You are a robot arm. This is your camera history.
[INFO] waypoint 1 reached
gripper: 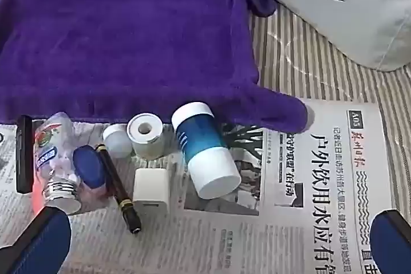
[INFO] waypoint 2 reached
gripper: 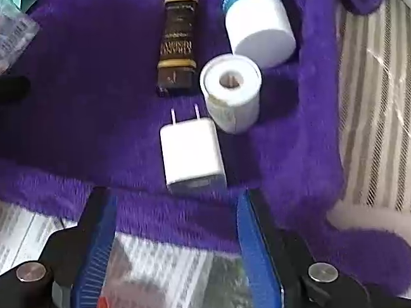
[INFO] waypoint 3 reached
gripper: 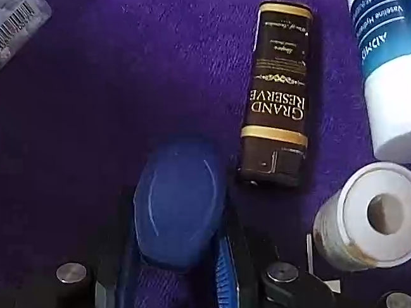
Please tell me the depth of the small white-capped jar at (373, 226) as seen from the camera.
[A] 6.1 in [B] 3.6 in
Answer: B
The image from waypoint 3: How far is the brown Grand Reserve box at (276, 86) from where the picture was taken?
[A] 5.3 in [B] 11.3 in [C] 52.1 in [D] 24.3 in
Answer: A
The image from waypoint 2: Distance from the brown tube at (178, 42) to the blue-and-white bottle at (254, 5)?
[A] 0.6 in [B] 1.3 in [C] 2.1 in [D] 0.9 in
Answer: C
